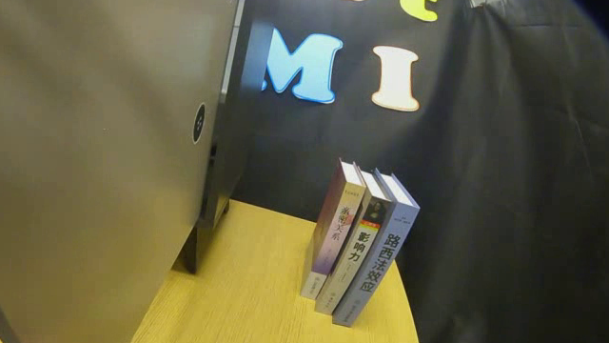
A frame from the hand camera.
the depth at the surface at (x=400, y=105)?

About 94.4 cm from the camera.

Estimate the true distance between the surface at (x=394, y=336) and the surface at (x=214, y=340).

Just about 30.8 cm.

I'm trying to tell which is farther from the camera, the surface at (x=394, y=336) or the surface at (x=186, y=183).

The farther one is the surface at (x=394, y=336).

I'm wondering how far the surface at (x=400, y=105) is from the surface at (x=221, y=70).

They're about 75.0 cm apart.

If I drew a straight line from the surface at (x=293, y=83) to the surface at (x=186, y=183), how long would it be?

My estimate is 69.3 cm.

At what distance from the camera does the surface at (x=186, y=335) appear?

32.7 cm.

Say which is more distant from the camera: the surface at (x=221, y=70) or the surface at (x=293, y=83).

I'd go with the surface at (x=293, y=83).

